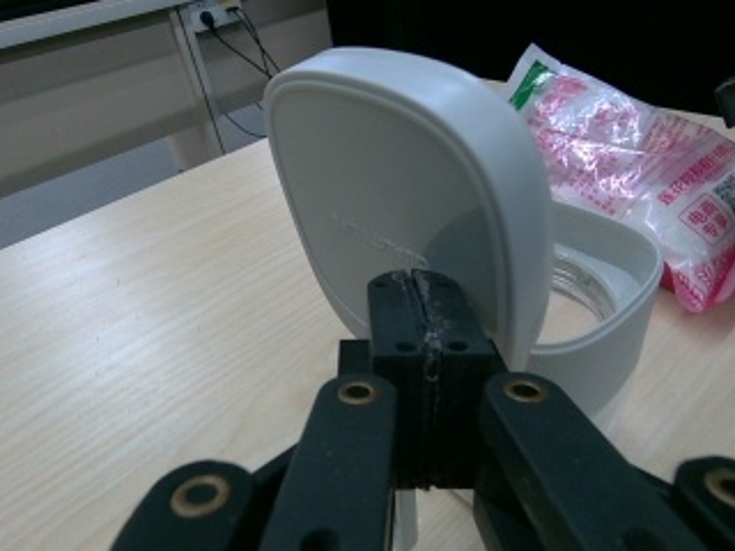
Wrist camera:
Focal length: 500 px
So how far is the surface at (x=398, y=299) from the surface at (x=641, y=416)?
7.3 in.
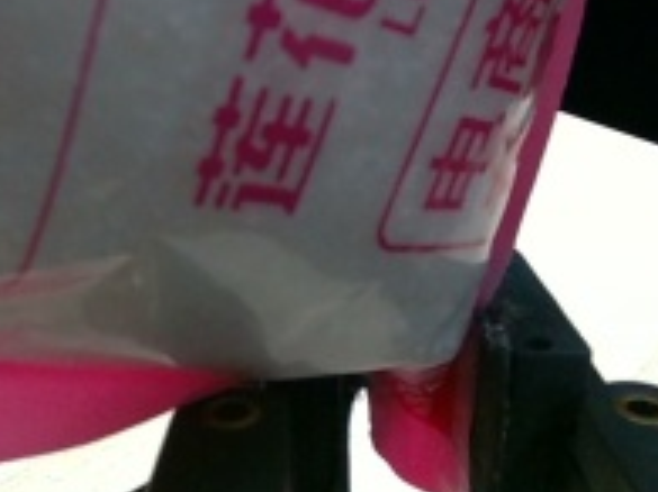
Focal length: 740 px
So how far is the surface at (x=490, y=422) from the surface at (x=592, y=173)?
9.9 in.
